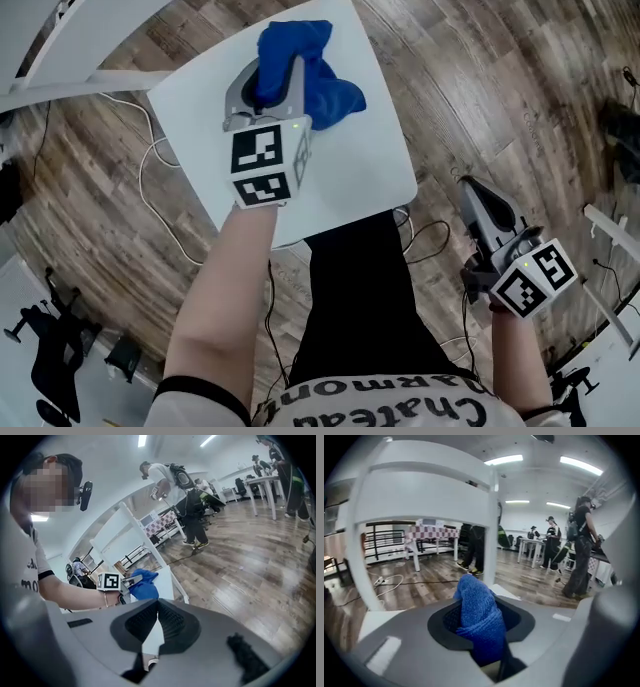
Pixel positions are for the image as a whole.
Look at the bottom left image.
Between the spot at 174,541 and the cloth at 142,586, the nearer to the camera turns out to be the cloth at 142,586.
The depth at the spot at 105,538 is thirty-eight centimetres.
The estimated distance from the spot at 165,565 to the cloth at 142,586 is eighteen centimetres.
